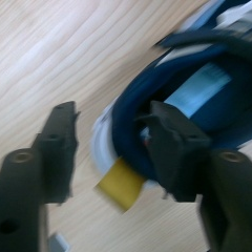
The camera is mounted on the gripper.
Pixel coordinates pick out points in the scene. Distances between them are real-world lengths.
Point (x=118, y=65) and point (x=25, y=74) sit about 93 millimeters from each other.
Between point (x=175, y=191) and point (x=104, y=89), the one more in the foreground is point (x=175, y=191).
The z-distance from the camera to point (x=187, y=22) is 214 millimeters.
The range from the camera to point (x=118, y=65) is 217 millimeters.
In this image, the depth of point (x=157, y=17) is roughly 215 millimeters.
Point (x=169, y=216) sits 224 millimeters from the camera.
